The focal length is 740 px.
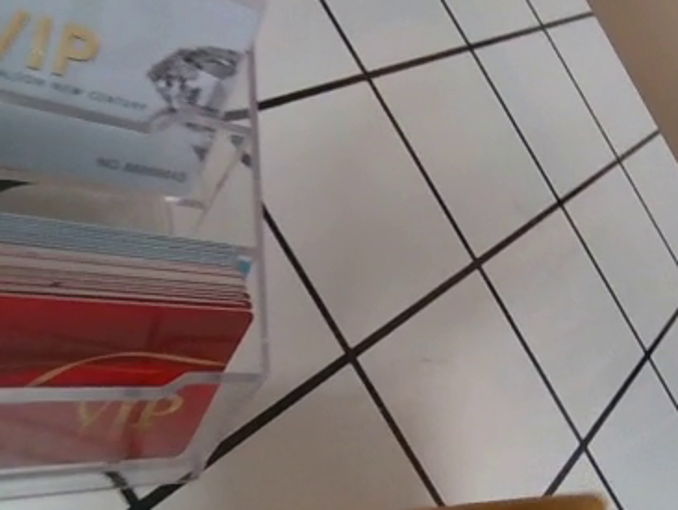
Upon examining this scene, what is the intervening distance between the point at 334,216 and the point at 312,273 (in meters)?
0.032

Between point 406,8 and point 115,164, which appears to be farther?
point 406,8

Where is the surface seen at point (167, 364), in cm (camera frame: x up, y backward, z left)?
(-2.6, -17.4, 4.1)

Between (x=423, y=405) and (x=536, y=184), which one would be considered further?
(x=536, y=184)

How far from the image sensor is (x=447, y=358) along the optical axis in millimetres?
304

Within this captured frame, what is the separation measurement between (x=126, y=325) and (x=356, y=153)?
0.178 meters

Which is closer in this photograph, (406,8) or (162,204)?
(162,204)

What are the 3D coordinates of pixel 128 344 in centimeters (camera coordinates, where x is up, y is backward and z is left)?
(-2.0, -16.5, 4.7)

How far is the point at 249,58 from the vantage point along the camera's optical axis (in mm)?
205

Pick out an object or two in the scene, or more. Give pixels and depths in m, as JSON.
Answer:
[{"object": "red cards", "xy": [37, 345], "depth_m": 0.152}]

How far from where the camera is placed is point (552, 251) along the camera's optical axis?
15.45 inches

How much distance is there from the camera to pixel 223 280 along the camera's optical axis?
177mm

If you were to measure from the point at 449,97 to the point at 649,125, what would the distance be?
23.9cm

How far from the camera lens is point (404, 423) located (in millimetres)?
273

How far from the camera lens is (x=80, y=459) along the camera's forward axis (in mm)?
183

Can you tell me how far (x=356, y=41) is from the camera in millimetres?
353

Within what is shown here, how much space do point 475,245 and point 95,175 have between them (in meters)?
0.202

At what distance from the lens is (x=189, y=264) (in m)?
0.173
